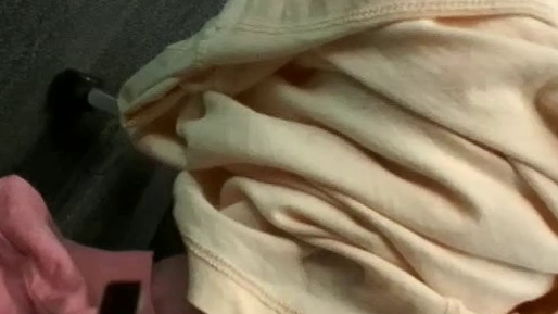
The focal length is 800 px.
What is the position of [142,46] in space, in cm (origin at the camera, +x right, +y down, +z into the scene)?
(-22.6, -18.2, 130.9)

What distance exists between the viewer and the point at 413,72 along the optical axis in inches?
10.38

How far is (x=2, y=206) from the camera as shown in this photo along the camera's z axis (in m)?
0.349

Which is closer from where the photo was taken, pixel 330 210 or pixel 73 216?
pixel 330 210

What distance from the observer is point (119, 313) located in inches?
5.37

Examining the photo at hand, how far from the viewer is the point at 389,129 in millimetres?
268

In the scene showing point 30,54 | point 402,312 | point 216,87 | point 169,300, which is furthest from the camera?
point 30,54

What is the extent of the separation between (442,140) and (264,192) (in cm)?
6.2

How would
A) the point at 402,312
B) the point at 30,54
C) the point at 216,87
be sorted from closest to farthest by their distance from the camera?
the point at 402,312 < the point at 216,87 < the point at 30,54

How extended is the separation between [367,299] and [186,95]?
0.135m

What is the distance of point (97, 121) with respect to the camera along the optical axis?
4.281ft

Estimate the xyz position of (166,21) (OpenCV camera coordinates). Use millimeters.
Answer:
(-186, -223, 1314)

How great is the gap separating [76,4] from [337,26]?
42.01 inches

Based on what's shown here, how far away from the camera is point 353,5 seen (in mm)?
275

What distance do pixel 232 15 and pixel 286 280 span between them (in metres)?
0.116

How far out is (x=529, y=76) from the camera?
10.35 inches

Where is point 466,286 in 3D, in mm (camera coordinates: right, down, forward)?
(62, 43, 268)

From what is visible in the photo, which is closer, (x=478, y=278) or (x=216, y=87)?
(x=478, y=278)

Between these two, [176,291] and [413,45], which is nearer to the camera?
[413,45]

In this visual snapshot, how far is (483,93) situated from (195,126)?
0.112m

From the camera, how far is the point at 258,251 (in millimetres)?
273

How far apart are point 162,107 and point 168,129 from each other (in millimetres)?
11

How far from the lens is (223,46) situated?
32.0 centimetres
